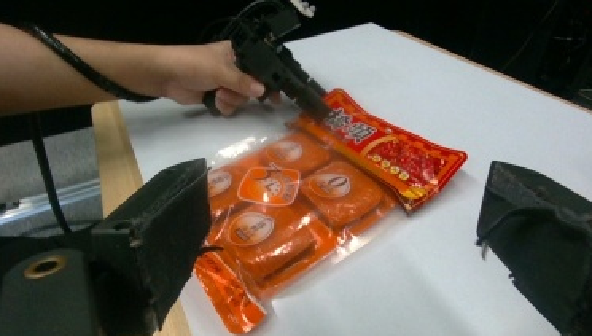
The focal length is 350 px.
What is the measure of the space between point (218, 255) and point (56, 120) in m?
1.363

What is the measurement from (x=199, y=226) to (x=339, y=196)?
21.9cm

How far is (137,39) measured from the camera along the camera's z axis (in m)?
1.101

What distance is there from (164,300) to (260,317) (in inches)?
6.88

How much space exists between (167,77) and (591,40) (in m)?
1.736

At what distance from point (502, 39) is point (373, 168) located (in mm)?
1418

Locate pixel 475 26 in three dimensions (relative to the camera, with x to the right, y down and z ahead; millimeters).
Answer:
(757, -599, 1416)

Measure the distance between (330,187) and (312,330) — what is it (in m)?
0.120

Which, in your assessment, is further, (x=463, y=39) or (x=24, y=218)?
(x=463, y=39)

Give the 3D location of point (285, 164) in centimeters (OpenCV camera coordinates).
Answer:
(-0.9, -0.3, 33.0)

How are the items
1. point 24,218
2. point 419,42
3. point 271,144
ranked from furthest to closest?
point 24,218, point 419,42, point 271,144

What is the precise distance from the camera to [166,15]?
3.610 ft

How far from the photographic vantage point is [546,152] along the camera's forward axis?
356 mm

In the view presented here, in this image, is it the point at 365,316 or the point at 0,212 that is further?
the point at 0,212

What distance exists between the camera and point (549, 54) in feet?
4.700

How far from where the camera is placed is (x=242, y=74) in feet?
1.256

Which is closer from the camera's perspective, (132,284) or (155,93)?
(132,284)

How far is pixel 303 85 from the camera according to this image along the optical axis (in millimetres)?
384

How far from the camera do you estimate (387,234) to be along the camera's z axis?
0.286m

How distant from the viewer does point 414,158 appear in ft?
1.090

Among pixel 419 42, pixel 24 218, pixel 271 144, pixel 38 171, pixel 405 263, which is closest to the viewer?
pixel 405 263

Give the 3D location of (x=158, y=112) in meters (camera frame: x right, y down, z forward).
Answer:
(-0.180, -0.073, 0.459)

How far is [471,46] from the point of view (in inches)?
57.88
